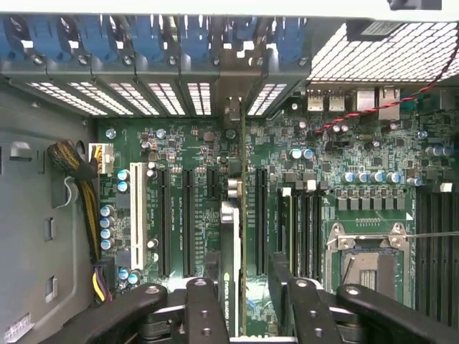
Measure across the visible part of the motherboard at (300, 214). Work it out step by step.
Actual size ≈ 27.3 cm
Opposite edges: (101, 219), (415, 212)
Size in the image = sqrt((415 - 101)^2 + (219 - 212)^2) = 314 px
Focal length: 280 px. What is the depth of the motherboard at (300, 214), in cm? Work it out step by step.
Distance = focal length * actual size / size in the image = 280 * 27.3 / 314 = 24.3 cm
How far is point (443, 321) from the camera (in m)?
0.252
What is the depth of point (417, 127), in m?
0.250
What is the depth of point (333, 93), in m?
0.229
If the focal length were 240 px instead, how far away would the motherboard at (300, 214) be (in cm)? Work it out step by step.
Distance = focal length * actual size / size in the image = 240 * 27.3 / 314 = 20.9 cm
